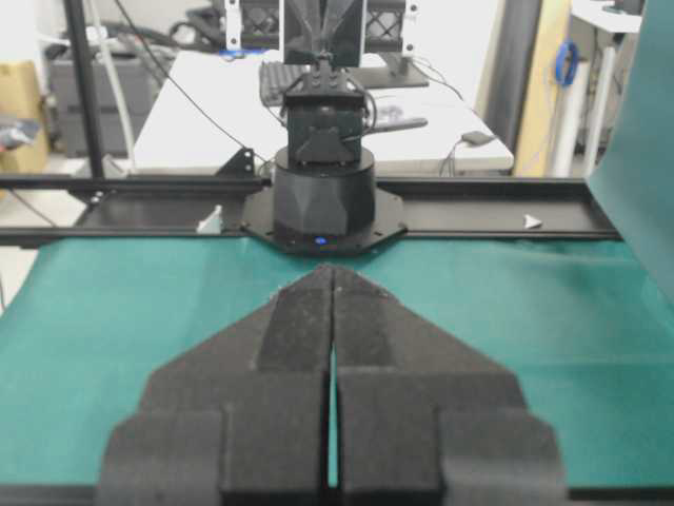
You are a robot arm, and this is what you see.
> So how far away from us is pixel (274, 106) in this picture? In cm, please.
approx. 125.2 cm
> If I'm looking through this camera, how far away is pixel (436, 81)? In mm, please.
approx. 1402 mm
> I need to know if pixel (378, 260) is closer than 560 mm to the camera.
nope
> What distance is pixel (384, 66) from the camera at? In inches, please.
approx. 60.7 in
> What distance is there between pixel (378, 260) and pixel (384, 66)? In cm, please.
approx. 89.0 cm
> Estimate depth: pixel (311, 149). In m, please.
approx. 0.765 m
